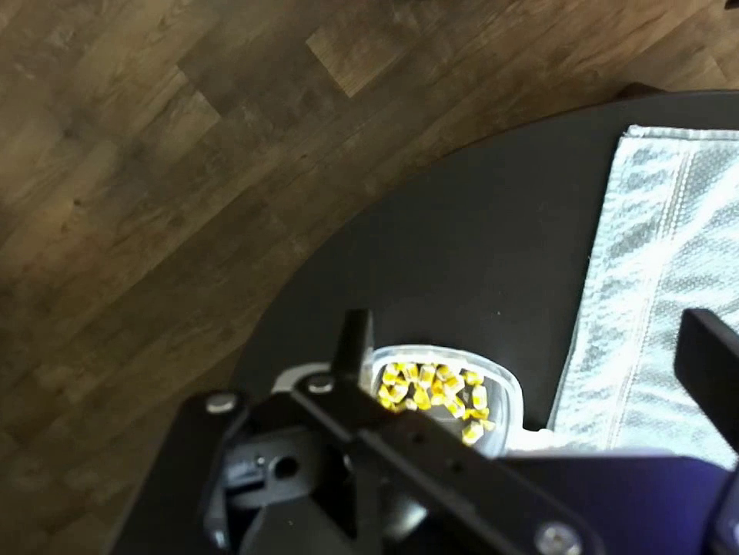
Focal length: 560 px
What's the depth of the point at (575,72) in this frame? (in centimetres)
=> Roughly 116.3 centimetres.
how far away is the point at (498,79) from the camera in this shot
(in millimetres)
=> Estimated at 1200 millimetres.
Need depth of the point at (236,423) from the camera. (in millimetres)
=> About 105 millimetres from the camera.
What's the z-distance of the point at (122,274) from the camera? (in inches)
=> About 63.1 inches.
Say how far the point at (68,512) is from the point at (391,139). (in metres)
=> ~1.711 metres
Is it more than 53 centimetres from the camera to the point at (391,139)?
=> yes
